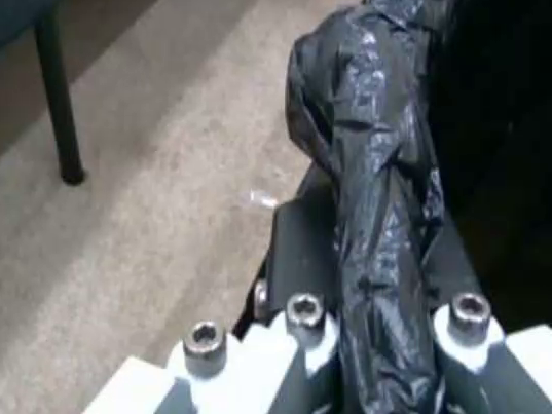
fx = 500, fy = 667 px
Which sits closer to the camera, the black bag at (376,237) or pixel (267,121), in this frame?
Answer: The black bag at (376,237) is closest.
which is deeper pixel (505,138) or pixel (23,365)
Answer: Pixel (23,365), by depth.
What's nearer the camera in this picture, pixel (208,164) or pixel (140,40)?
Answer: That's pixel (208,164).
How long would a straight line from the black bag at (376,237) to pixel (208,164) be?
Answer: Around 24.3 in.
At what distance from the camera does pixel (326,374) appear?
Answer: The camera is 3.5 in from pixel (326,374).
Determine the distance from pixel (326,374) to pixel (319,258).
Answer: That's roughly 1.0 in.
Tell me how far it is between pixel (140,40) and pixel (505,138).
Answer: Best guess: 30.3 in.
